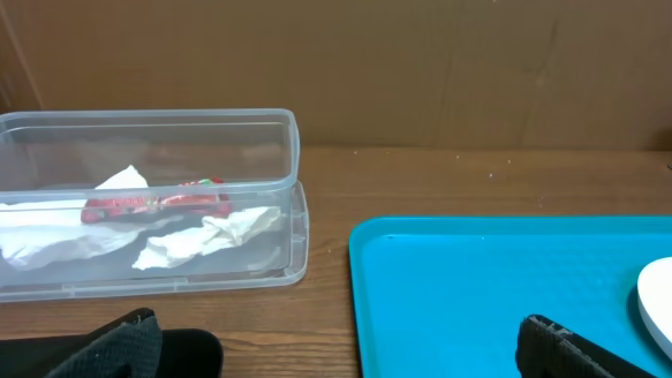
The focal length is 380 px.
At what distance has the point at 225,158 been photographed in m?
0.45

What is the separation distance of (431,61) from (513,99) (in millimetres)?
149

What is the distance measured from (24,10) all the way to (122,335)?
648mm

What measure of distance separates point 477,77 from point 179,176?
44.8 cm

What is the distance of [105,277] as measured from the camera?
1.075 ft

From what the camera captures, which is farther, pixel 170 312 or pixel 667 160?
pixel 667 160

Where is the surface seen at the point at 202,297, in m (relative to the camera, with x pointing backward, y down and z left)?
(-0.322, 0.094, 0.115)

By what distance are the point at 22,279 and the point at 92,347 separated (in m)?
0.34

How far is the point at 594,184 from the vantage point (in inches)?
20.47

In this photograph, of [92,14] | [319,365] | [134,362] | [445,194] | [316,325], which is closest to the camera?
[134,362]

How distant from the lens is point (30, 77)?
1.874 feet

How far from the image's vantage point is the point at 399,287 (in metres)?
0.34

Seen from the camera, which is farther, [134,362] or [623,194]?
[623,194]

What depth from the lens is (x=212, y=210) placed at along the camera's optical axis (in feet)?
1.04

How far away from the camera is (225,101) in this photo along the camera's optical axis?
23.10 inches

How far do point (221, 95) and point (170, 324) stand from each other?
38.4cm

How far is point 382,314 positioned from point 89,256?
25.5cm

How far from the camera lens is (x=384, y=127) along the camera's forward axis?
23.85 inches

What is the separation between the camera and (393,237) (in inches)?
15.67

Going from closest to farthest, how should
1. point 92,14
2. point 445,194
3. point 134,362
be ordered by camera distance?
1. point 134,362
2. point 445,194
3. point 92,14

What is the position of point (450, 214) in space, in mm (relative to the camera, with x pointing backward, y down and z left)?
(-443, 31, -136)

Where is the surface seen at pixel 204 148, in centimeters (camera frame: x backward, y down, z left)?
(-44.1, -4.8, 15.4)
